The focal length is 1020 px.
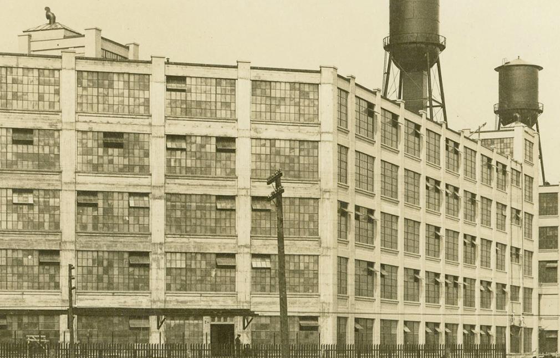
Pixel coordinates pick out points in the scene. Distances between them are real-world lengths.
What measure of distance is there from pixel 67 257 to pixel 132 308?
4.38m

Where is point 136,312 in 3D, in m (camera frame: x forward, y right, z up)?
(55.61, -7.68, -7.19)

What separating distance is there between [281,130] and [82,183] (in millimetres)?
11291

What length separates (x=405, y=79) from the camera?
72.9 m

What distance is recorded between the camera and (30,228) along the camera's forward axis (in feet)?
182

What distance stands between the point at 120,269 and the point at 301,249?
10.0 meters

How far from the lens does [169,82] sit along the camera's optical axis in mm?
56723

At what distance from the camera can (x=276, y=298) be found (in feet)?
187

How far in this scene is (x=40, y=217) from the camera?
55648 millimetres

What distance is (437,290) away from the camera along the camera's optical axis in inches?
2753

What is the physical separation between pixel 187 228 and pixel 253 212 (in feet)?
12.3

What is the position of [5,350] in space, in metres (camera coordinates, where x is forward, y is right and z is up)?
(50.20, -13.15, -8.24)

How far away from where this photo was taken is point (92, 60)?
56.4 metres

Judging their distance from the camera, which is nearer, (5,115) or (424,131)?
(5,115)

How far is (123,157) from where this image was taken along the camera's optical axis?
185 feet

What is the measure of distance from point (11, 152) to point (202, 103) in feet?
34.4

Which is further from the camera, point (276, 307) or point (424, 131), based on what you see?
point (424, 131)

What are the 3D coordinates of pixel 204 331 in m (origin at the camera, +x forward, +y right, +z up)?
(56.03, -4.07, -8.30)

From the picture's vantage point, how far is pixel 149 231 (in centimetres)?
5633

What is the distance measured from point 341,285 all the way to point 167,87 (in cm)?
1503

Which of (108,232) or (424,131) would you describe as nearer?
(108,232)
